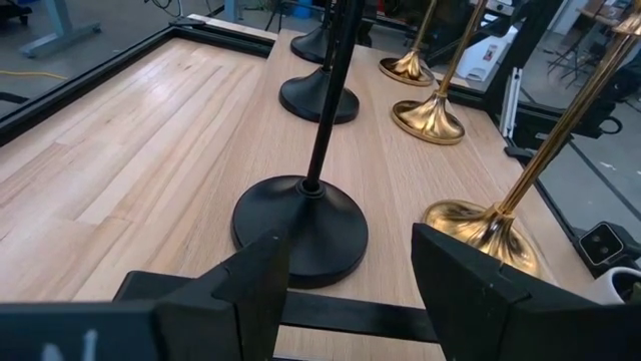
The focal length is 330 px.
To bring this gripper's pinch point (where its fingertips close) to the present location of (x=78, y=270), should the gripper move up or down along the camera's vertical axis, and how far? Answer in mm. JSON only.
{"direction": "down", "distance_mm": 56}

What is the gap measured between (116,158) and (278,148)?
279 millimetres

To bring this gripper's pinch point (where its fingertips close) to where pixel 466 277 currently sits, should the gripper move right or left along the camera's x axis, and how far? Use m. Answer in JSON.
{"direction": "right", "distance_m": 0.022}

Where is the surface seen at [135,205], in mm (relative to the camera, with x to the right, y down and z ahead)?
(-200, 23, 344)

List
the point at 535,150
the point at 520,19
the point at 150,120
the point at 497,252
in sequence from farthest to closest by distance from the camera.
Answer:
the point at 535,150, the point at 520,19, the point at 150,120, the point at 497,252

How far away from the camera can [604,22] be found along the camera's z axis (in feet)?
14.25

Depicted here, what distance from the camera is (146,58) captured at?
607 millimetres

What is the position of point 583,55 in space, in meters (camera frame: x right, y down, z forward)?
(3.586, -1.761, 4.421)

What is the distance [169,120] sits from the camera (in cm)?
47.2

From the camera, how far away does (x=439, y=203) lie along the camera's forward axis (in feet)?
0.66

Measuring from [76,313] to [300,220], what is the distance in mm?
124

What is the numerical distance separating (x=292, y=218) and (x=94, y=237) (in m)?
0.25

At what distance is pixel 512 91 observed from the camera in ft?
2.28

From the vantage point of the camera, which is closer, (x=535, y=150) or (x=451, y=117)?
(x=451, y=117)

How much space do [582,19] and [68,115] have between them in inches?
237.95

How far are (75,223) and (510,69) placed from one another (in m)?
0.81

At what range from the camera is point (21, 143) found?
37.7 centimetres

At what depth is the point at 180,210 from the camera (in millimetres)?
352

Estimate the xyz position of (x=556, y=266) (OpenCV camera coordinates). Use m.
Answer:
(0.297, 0.105, 0.409)

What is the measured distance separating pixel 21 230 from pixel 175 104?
27.2 cm

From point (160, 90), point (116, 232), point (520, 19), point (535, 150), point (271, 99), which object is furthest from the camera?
point (535, 150)

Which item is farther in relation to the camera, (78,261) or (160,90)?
(160,90)

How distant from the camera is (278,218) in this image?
0.524ft

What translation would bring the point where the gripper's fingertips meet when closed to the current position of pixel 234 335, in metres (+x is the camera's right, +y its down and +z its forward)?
(-0.026, 0.008, -0.053)

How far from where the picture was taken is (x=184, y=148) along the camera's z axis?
0.43m

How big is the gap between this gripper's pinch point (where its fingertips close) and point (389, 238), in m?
0.07

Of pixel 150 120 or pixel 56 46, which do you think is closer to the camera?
pixel 150 120
